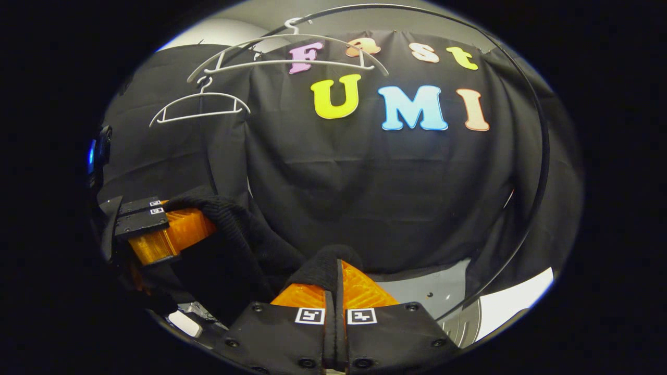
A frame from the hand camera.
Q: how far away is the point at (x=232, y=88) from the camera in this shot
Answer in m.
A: 0.790 metres.
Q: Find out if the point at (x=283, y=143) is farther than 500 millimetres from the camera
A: Yes.
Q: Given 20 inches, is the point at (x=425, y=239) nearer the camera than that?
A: No.
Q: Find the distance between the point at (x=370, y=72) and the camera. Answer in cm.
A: 69.2 centimetres.
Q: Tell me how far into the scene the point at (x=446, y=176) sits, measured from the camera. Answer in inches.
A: 29.4 inches.
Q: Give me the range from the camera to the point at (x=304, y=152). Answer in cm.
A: 91.3 centimetres.
